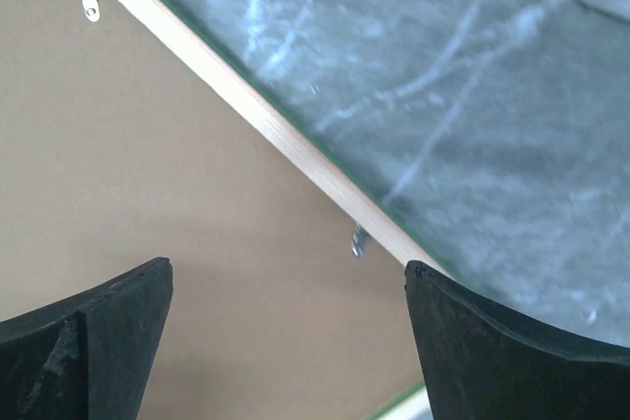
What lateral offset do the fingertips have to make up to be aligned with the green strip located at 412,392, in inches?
right 3.4 in

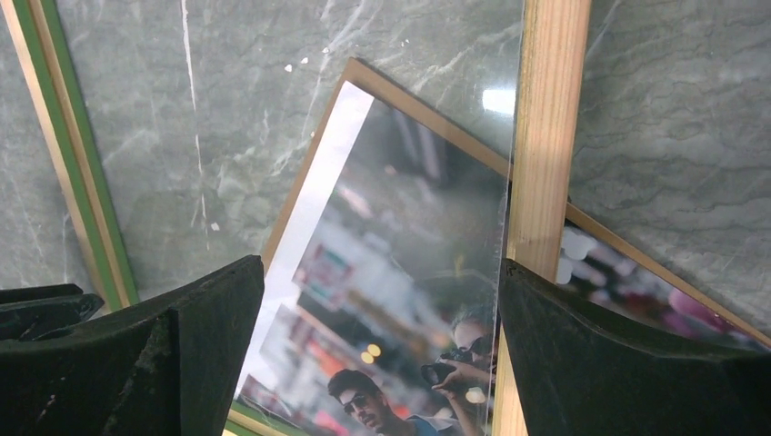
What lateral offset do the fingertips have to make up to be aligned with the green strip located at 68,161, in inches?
left 8.8 in

